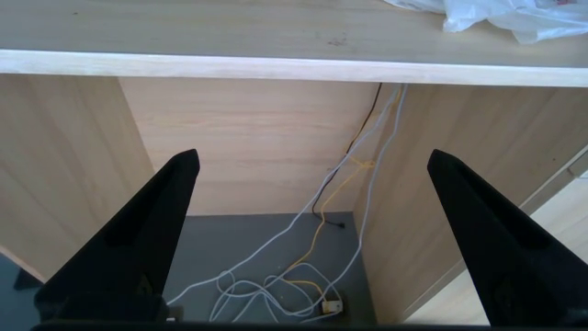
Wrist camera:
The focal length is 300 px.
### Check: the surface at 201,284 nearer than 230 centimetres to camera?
Yes.

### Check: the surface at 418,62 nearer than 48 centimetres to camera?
Yes.

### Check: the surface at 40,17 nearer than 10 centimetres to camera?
No.

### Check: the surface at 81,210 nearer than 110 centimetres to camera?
Yes.

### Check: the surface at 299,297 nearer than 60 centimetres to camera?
No.

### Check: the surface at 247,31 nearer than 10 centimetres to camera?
No.

